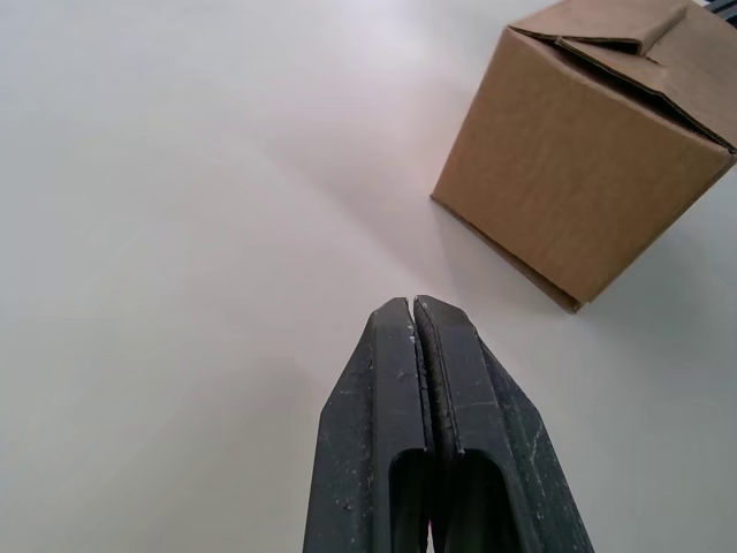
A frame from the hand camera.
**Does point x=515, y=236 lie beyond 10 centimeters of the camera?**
Yes.

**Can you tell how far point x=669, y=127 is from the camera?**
It's about 11.5 centimeters away.

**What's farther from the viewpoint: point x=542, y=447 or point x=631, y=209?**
Point x=631, y=209 is the farther one.

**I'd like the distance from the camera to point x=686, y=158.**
11.8 centimeters or so.

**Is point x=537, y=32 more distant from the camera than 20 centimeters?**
No.

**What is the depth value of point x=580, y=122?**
Looks like 12.9 centimeters.

